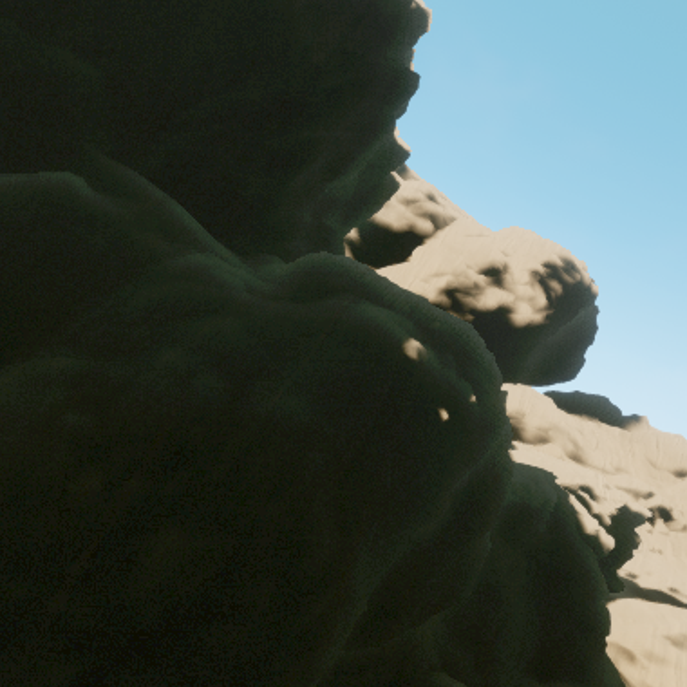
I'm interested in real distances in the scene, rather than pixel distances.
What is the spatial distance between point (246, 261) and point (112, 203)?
6.43m

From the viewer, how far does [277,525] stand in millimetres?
13496

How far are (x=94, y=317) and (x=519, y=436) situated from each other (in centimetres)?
6248

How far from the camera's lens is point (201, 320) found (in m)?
17.6

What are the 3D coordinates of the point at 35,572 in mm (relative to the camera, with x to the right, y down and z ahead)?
(-6422, 4786, 12547)

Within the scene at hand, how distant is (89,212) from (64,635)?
13.4 meters

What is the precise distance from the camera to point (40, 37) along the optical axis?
24461 mm

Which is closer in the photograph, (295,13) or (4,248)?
(4,248)

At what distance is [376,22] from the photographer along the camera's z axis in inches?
1325

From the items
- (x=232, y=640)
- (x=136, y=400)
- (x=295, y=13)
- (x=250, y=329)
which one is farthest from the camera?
(x=295, y=13)

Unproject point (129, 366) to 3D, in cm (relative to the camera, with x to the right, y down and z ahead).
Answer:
(-575, 60, 1600)

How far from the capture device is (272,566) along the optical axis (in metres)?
13.2

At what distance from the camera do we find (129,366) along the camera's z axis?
1600 centimetres

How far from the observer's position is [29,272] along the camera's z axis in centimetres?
1838

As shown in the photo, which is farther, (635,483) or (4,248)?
(635,483)

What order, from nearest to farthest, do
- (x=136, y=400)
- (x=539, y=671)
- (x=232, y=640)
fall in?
(x=232, y=640) → (x=136, y=400) → (x=539, y=671)

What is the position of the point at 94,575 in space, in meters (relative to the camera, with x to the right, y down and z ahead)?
(-5.25, 4.93, 12.66)

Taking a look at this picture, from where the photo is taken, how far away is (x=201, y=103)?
1091 inches

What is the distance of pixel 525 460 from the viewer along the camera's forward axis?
38.5 m

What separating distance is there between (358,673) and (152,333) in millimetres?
14947

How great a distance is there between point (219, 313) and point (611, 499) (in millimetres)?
35630

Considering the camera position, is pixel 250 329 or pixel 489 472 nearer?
pixel 250 329

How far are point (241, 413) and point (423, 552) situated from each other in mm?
9569
